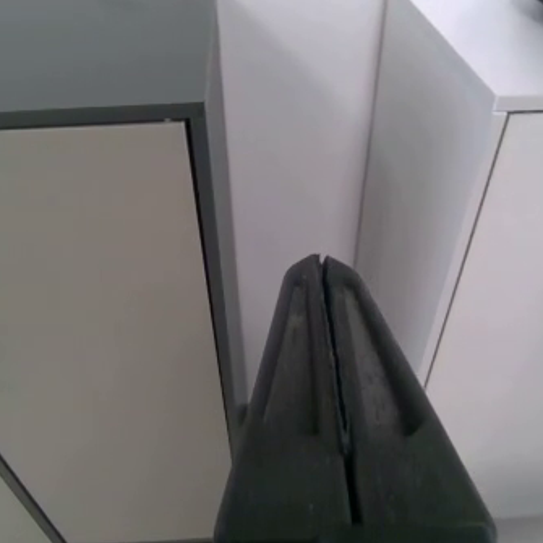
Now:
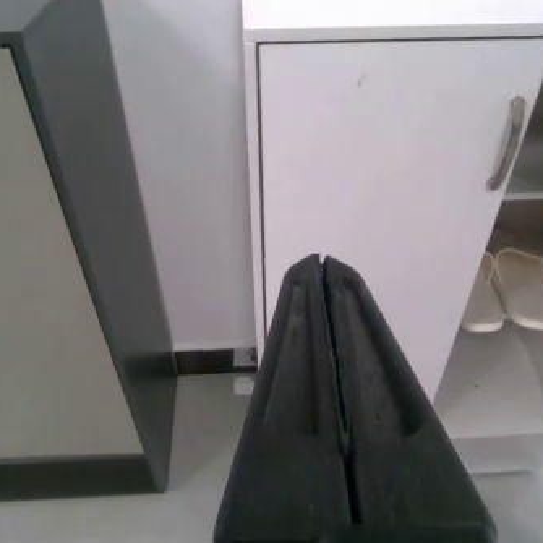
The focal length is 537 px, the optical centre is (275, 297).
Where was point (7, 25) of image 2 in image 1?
[186, 95]
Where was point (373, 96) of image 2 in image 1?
out of view
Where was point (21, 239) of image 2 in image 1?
[155, 337]
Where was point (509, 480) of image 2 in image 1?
out of view
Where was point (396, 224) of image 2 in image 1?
out of view
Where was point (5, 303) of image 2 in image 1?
[120, 403]
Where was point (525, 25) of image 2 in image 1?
out of view
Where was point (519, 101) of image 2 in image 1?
out of view
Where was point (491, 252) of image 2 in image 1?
out of view
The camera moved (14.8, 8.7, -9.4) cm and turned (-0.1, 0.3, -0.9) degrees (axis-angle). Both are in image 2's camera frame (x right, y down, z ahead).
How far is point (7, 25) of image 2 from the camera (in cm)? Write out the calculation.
Match in image 1: (186, 95)
Lens distortion: small
Without the rotation = (186, 95) rotated by (0.1, -0.3, 0.9) degrees = (186, 92)
Shift in x = 186 - 7 = 179 px
Pixels from centre = 186 - 275 = -89 px
Depth = (focal length * move right - pixels from centre * move ahead) / shift = (537 * 14.8 - (-89) * (-9.4)) / 179 = (7947.6 - 836.6) / 179 = 7111 / 179 = 39.7 cm
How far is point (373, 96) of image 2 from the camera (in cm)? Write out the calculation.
Match in image 1: out of view, so can't triangulate
Depth ~ 43.8 cm
